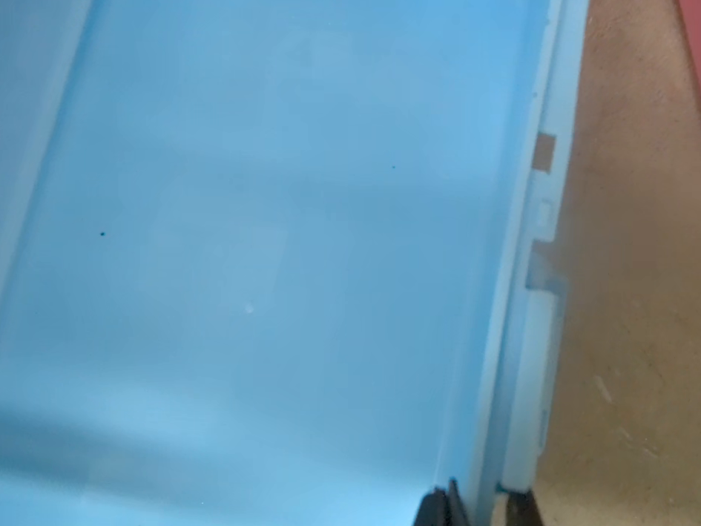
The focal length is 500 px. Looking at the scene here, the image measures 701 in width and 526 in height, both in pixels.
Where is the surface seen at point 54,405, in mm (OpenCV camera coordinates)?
(-84, 39, 174)

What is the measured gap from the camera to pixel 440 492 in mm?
90

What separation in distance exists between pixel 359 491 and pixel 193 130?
118 mm

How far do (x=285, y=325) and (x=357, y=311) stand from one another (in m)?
0.023

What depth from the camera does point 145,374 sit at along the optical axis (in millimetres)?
170

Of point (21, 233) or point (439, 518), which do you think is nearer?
point (439, 518)

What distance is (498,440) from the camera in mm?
81

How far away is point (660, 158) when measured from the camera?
14.8 cm

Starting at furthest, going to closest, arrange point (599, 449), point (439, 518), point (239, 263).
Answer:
point (239, 263) > point (599, 449) > point (439, 518)

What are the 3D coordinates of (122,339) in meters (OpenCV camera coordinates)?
(-0.066, 0.021, 0.173)

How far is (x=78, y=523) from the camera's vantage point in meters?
0.170

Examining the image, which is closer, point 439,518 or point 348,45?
point 439,518

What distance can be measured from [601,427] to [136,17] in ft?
0.640

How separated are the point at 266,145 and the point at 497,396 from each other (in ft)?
0.380

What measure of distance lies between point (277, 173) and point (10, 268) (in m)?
0.084

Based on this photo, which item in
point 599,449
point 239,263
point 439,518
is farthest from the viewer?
point 239,263

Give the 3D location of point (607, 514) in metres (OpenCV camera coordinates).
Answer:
(0.078, 0.071, 0.142)

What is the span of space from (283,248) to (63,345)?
70mm

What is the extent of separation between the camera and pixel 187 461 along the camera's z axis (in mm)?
166

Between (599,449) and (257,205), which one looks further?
(257,205)

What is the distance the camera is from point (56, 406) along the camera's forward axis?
17.4 centimetres

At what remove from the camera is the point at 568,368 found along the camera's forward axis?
5.81 inches

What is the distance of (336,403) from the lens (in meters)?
0.160
